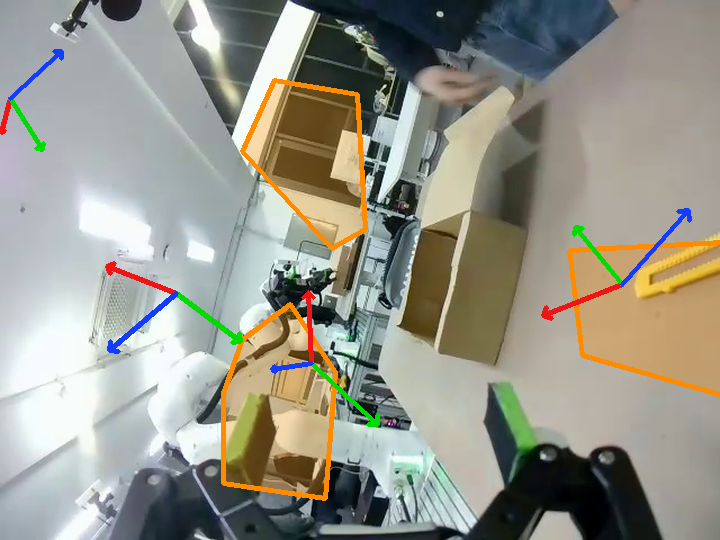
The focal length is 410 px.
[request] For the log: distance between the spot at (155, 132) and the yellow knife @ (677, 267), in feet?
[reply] About 10.9 ft.
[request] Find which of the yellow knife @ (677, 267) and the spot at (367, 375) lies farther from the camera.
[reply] The spot at (367, 375) is deeper.
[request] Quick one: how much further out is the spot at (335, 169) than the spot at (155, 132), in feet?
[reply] Depth difference is 7.2 ft.
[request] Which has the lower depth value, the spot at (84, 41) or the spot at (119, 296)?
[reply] The spot at (84, 41) is closer to the camera.
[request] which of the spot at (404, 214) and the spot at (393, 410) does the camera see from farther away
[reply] I think the spot at (404, 214).
